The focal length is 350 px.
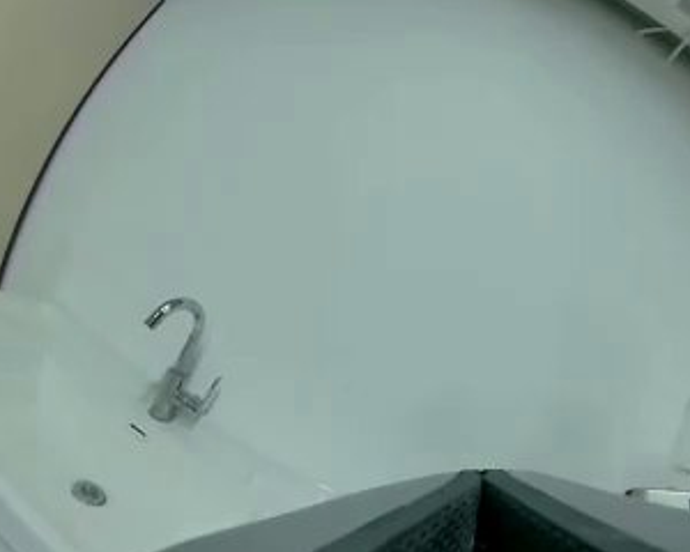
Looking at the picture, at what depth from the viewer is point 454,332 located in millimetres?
727

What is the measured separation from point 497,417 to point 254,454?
52.8 centimetres

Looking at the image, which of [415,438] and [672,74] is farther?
[672,74]

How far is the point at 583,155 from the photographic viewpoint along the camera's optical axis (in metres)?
0.795

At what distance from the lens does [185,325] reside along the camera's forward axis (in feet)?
2.676

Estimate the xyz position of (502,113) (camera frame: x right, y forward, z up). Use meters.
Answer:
(0.401, 0.853, 0.462)

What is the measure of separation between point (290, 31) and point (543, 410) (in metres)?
1.269

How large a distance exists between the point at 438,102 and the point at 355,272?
20.36 inches

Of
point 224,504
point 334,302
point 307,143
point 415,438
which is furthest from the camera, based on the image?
point 307,143

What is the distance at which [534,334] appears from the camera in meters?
0.698

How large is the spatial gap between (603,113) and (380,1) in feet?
2.646

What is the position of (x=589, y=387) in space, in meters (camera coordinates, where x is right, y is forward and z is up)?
(0.554, 0.644, -0.265)

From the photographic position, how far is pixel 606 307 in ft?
2.247

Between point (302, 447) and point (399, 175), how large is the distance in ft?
2.131

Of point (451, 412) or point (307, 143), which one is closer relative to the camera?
point (451, 412)

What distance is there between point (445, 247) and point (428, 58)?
0.589 m

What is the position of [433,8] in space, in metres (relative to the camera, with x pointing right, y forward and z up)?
(0.218, 0.987, 0.884)

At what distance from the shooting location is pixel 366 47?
0.958m

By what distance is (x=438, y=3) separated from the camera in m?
0.992

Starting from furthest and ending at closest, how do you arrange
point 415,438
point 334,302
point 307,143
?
point 307,143 → point 334,302 → point 415,438

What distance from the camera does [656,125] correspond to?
2.618 feet

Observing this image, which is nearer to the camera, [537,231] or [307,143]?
[537,231]

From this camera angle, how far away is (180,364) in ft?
2.437
